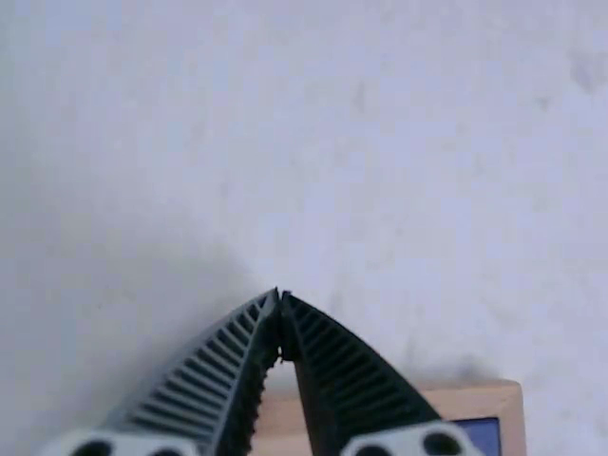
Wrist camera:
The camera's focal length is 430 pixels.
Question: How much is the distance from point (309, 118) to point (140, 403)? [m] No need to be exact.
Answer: 0.10 m

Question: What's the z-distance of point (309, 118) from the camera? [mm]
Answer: 149 mm

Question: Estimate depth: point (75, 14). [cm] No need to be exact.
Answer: 14 cm

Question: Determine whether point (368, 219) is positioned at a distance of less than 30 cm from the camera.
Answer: yes

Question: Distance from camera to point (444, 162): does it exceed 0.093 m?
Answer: yes

